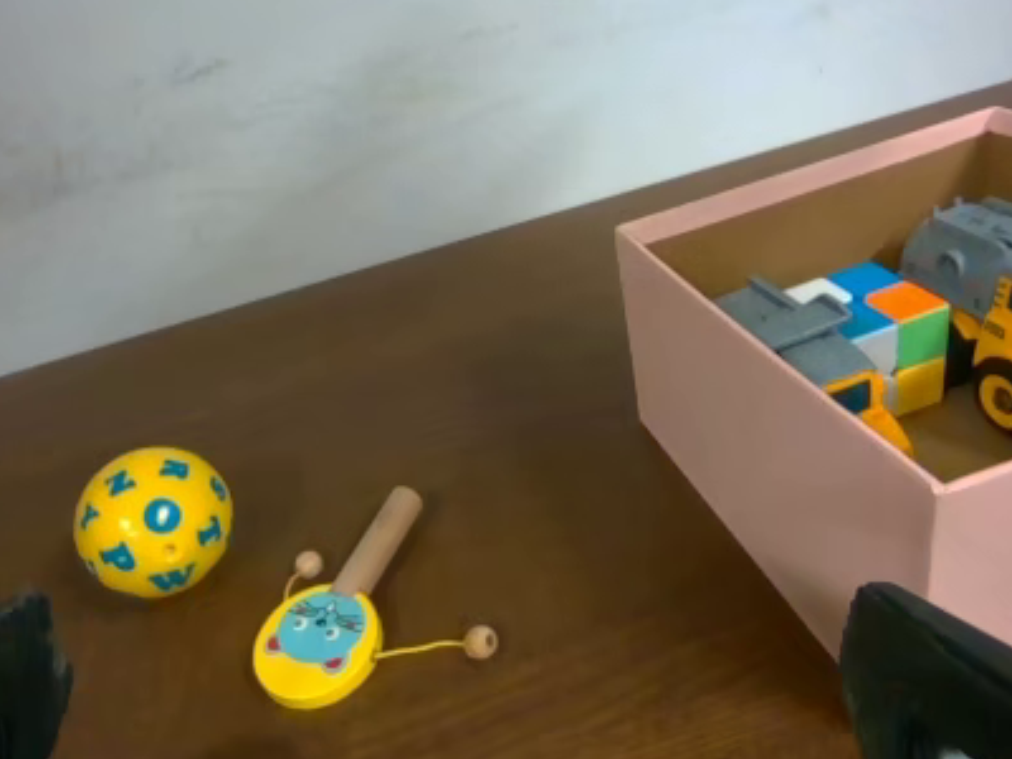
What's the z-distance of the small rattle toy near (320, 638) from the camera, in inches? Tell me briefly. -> 12.3 inches or so.
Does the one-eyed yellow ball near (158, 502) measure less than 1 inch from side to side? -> No.
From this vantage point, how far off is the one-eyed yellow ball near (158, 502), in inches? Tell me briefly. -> The one-eyed yellow ball near (158, 502) sits about 13.3 inches away.
